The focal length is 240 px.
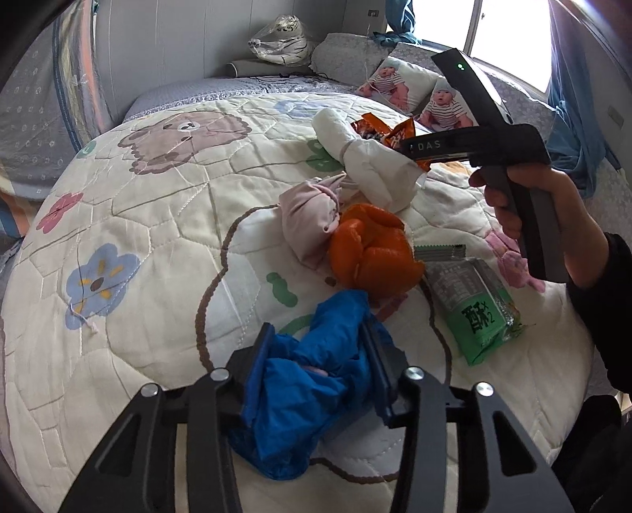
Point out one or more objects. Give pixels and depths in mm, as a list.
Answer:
- orange wad (375,253): 125 mm
- green packet (478,308): 119 mm
- quilted bed (158,221): 168 mm
- crumpled blue plastic bag (316,379): 85 mm

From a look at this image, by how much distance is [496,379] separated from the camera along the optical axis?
109mm

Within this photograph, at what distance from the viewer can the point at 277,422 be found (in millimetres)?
71

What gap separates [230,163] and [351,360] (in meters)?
0.225

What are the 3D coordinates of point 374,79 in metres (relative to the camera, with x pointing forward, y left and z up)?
(1.056, -0.335, 1.088)

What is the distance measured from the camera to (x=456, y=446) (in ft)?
0.277

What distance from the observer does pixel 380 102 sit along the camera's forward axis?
1.047 metres

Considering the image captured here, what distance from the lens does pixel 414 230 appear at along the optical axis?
19.2cm

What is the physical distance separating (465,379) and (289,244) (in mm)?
138

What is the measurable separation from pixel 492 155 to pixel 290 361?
0.619 feet

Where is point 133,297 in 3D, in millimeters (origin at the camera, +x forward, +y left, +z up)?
(123, 117, -18)

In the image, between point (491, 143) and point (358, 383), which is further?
point (491, 143)

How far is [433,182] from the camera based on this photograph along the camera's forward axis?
0.252 metres

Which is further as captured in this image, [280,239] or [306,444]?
[280,239]

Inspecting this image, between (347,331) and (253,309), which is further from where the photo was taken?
(253,309)

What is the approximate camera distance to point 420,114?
3.171 feet

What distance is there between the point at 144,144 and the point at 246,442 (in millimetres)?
386

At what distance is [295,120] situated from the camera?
1.063 feet
